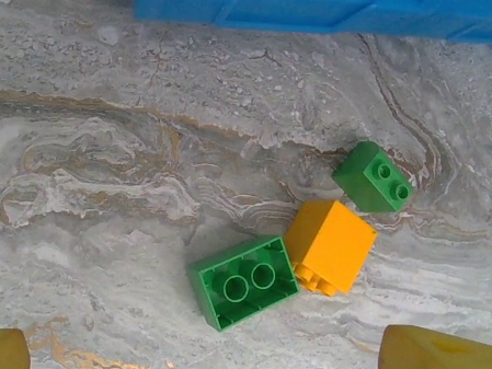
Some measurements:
Setting something down next to the green brick at pixel column 244, row 281 but not between the orange block at pixel column 332, row 246 and the green brick at pixel column 244, row 281, which side of the green brick at pixel column 244, row 281 should it go, left or right?

Left

To start with the leftmost of the two items in the image, which should the arm pick up, the green brick at pixel column 244, row 281 or the orange block at pixel column 332, row 246?

The green brick

